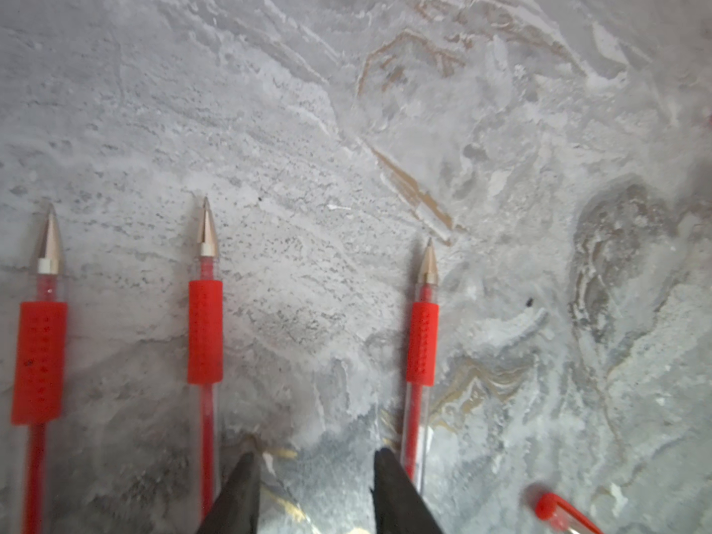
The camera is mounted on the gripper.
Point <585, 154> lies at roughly 20 cm from the camera.
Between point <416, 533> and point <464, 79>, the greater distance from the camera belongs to point <464, 79>.
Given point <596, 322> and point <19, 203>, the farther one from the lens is point <596, 322>.
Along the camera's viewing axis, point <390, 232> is 14 cm out.
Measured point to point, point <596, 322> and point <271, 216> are 17 cm apart.
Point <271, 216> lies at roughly 12 cm from the camera.
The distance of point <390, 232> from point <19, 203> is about 12 cm.
